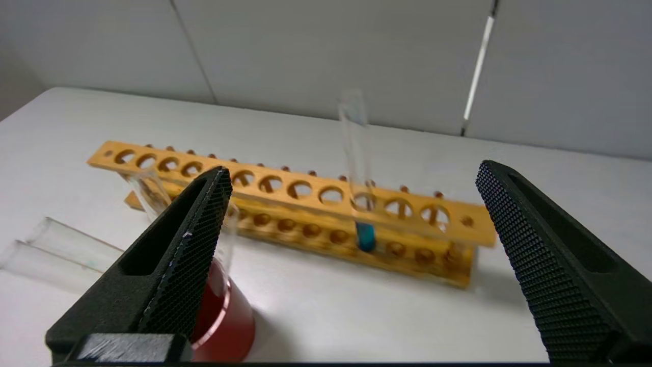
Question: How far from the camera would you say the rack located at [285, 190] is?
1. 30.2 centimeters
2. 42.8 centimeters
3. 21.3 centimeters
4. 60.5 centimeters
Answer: 1

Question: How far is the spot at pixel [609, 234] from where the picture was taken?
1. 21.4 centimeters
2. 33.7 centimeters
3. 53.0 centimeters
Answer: 2

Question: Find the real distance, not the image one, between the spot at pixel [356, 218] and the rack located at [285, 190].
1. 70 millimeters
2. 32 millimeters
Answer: 1

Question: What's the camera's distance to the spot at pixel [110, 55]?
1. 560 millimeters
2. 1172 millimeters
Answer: 1

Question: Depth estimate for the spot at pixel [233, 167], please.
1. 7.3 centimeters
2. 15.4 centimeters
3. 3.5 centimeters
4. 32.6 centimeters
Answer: 4

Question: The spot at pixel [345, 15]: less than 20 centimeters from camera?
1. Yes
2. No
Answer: 2

